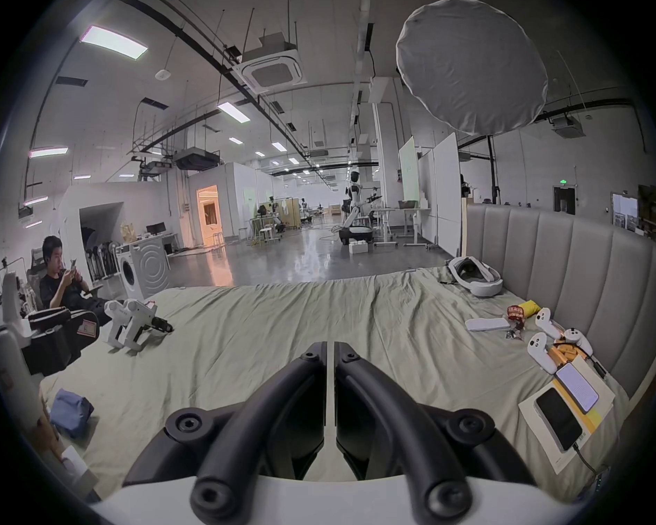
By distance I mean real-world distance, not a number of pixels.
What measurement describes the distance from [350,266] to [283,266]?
3.831 ft

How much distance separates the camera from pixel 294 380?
0.070 meters

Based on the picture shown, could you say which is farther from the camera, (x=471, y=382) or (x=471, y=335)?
(x=471, y=335)

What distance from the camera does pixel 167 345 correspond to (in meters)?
0.502

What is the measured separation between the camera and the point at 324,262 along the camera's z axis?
3.199 meters

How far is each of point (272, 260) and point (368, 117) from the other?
5.673 meters

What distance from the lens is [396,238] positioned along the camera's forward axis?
4360 mm

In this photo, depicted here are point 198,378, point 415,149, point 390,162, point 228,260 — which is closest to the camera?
point 198,378

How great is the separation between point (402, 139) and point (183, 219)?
25.394ft

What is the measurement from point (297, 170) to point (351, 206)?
368.3 centimetres

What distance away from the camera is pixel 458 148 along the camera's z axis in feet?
6.138

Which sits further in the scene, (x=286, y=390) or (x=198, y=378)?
(x=198, y=378)

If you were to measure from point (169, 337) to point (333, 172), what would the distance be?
6.915 meters

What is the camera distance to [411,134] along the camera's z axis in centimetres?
475.1

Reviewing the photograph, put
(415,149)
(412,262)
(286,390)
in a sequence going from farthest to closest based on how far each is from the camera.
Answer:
(415,149) > (412,262) > (286,390)

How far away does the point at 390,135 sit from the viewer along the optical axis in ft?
15.902

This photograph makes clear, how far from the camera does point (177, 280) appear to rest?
3.020 m

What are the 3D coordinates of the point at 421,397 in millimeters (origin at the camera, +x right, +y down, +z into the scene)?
(187, 272, 308)

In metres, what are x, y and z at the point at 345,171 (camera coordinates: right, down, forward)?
(0.614, -3.174, 6.452)

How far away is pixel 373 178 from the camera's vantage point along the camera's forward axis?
6499 millimetres

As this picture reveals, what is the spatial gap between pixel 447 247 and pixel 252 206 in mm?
6639

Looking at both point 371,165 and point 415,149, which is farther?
point 371,165

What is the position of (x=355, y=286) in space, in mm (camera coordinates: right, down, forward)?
(127, 108, 897)
